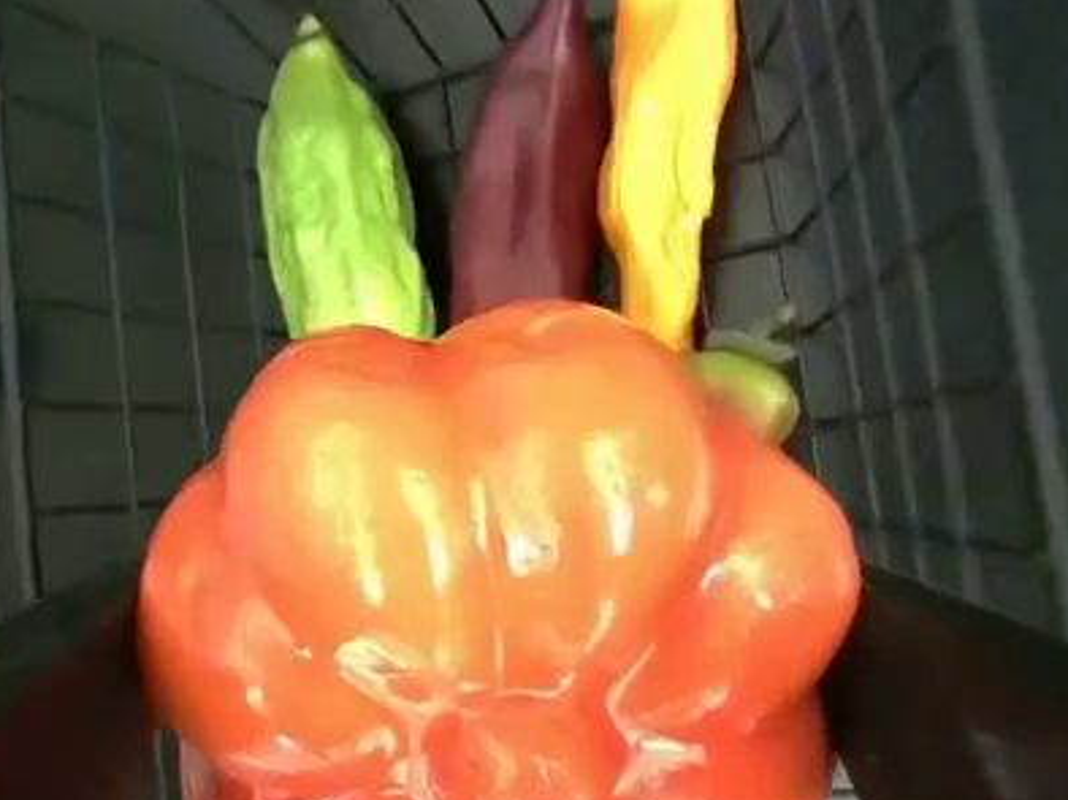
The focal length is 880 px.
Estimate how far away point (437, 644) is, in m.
0.08
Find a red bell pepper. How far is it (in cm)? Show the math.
Location: (497, 597)
Edge pixels: (142, 612), (852, 612)
Apparent size = 852 - 142 = 710 px
True size ~ 7.0 cm
Distance = focal length * true size / apparent size = 880 * 7.0 / 710 = 8.7 cm
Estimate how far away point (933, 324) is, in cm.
25.5
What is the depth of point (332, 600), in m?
0.08
